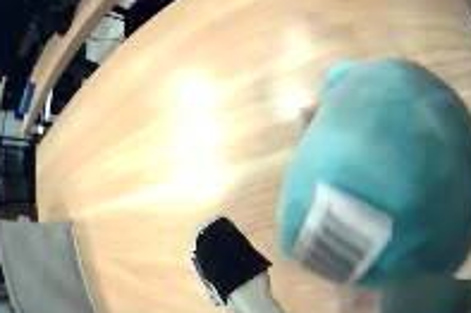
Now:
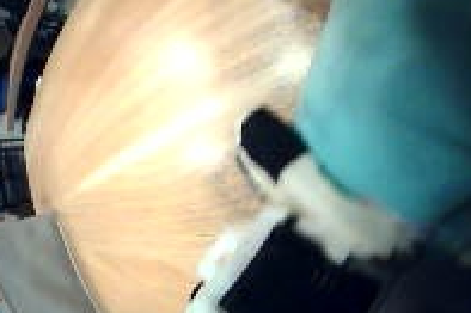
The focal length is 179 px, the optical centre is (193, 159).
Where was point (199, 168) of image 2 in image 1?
[217, 206]
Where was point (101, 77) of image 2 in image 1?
[147, 128]
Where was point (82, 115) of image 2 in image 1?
[123, 151]
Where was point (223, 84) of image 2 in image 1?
[238, 161]
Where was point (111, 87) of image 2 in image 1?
[156, 139]
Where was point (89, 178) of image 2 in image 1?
[123, 200]
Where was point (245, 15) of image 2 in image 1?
[256, 121]
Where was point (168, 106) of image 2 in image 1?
[201, 165]
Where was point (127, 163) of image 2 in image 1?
[164, 195]
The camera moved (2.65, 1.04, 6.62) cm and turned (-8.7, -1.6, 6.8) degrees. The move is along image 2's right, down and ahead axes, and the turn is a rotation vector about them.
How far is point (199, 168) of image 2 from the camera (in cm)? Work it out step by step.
Match in image 1: (217, 206)
Lens distortion: small
Corrected for the turn = (217, 206) rotated by (8.7, 1.6, -6.8) degrees = (225, 175)
Disparity in x = 225 − 199 = 26 px
Pixels from centre = 225 − 193 = 32 px
Depth = (focal length × move right − pixels from centre × move ahead) / disparity = (179 × 2.65 − 32 × 6.62) / 26 = (474.35 − 211.84) / 26 = 262.51 / 26 = 10.1 cm
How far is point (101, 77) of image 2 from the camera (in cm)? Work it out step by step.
Match in image 1: (147, 128)
Lens distortion: too large to triangulate
Estimated depth ≈ 14.3 cm
